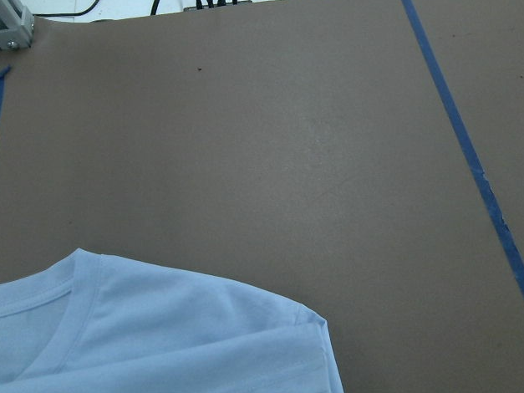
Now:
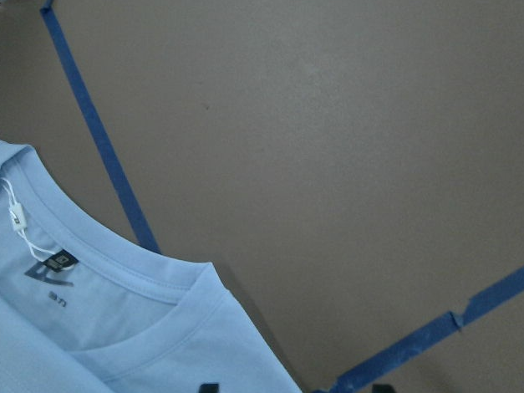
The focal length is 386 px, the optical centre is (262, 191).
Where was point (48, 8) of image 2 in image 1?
[1, 77]
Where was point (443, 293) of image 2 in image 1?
out of view
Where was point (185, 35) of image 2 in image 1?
[91, 149]
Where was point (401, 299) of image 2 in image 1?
out of view
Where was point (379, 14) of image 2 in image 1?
[244, 200]
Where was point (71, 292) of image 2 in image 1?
out of view
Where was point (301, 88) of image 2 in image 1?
[150, 238]
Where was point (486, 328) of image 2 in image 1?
out of view
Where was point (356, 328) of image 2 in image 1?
out of view
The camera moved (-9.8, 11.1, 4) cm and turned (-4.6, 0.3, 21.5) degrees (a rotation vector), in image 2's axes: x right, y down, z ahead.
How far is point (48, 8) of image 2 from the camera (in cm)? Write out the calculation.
In image 1: (1, 77)
Lens distortion: small
With the camera's turn undone = (1, 77) rotated by (4.6, -0.3, -21.5) degrees = (-36, 150)
Parallax in y = 150 − 8 = 142 px
Pixels from centre = 150 − 191 = -41 px
Depth = (focal length × move down − pixels from centre × move ahead) ÷ parallax = (386 × 11.1 − (-41) × 4) ÷ 142 = (4284.6 − (-164)) ÷ 142 = 4448.6 ÷ 142 = 31.3 cm
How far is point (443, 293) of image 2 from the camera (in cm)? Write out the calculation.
In image 1: out of view, so can't triangulate
Depth by eye ≈ 20.3 cm
